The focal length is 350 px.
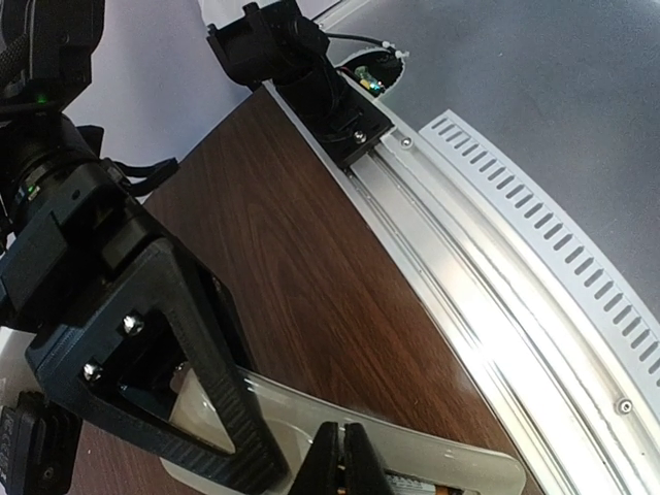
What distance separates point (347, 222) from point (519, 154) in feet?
0.527

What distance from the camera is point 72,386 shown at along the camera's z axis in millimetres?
75

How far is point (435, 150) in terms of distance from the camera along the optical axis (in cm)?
28.8

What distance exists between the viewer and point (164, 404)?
11.6cm

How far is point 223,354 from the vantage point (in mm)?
89

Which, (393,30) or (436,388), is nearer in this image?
(436,388)

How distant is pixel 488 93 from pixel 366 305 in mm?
227

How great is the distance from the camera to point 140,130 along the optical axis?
464 mm

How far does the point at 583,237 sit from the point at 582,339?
73mm

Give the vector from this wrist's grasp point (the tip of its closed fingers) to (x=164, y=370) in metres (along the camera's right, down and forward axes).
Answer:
(-0.071, -0.008, 0.030)

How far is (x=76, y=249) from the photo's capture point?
0.081 metres

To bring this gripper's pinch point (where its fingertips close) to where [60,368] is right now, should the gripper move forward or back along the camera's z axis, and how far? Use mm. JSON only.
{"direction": "back", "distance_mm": 19}

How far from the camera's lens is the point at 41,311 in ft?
0.249

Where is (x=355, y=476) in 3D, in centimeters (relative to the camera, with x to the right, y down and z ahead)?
(0.4, 4.7, 6.4)

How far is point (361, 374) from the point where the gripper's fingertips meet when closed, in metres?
0.163

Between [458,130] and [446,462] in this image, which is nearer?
[446,462]

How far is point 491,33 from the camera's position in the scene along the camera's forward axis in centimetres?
30.4

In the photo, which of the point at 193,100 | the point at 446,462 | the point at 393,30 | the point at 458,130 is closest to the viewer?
the point at 446,462

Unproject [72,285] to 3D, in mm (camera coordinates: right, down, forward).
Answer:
(-79, 8, 82)

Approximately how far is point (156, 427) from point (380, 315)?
19.9 cm

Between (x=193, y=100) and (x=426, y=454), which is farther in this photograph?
(x=193, y=100)

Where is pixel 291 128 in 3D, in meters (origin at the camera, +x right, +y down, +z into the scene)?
(-0.056, -0.154, 0.391)

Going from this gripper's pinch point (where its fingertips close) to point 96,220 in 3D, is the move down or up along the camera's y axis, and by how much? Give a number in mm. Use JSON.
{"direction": "up", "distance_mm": 64}

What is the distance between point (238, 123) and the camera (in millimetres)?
453

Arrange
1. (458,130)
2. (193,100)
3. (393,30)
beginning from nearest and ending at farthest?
(458,130) → (393,30) → (193,100)

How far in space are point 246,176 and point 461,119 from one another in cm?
24.9

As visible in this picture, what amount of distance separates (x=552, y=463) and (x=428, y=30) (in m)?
0.446
